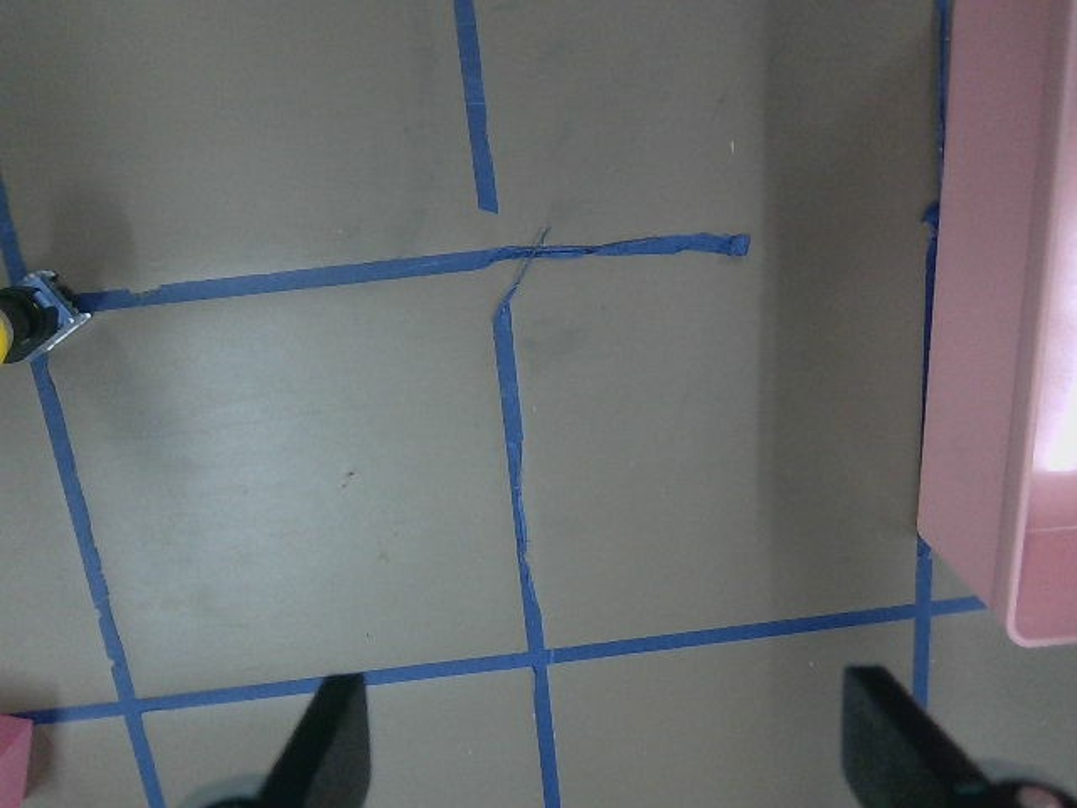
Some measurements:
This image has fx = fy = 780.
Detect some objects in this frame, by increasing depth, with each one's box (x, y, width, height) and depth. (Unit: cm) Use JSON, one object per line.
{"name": "pink block", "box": [919, 0, 158, 646], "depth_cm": 36.9}
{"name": "yellow and black object", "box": [0, 273, 89, 91], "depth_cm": 37.7}
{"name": "pink block", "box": [0, 715, 32, 93], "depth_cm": 44.7}

